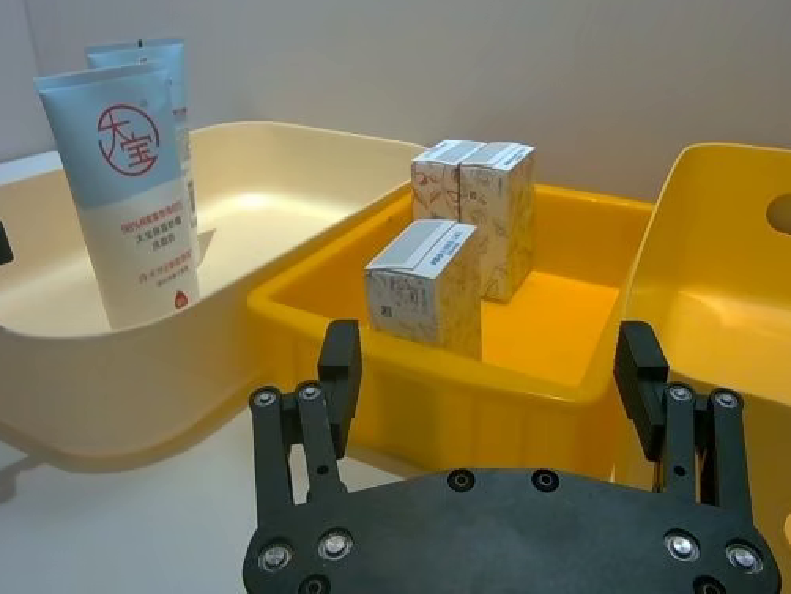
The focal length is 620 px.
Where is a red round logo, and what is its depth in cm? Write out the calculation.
Position in the image: (128, 133)
Edge pixels: (129, 104), (129, 175)
Span in the image = 175 - 104 = 71 px
Real span ~ 3.8 cm
Distance from the camera = focal length * real span / span in the image = 620 * 3.8 / 71 = 33.2 cm
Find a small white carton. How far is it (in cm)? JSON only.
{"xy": [423, 285], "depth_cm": 26.8}
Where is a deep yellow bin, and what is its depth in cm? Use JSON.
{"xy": [538, 404], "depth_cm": 24.4}
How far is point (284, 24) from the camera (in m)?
0.572
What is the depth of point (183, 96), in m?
0.463
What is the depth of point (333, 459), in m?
0.135
